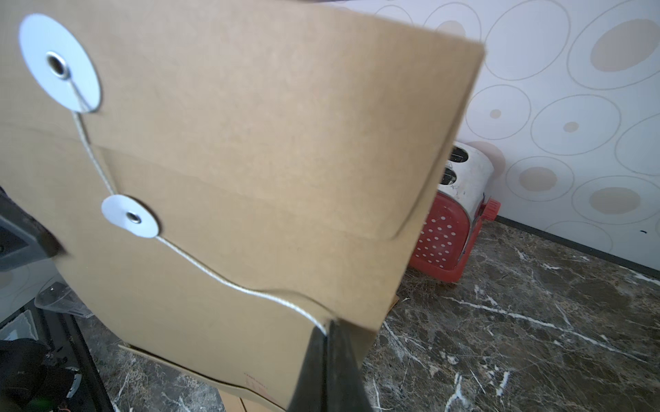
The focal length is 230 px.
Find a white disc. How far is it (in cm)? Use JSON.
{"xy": [124, 212], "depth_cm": 10.9}
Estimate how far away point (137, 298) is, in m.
0.168
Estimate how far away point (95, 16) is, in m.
0.064
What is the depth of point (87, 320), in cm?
52.8
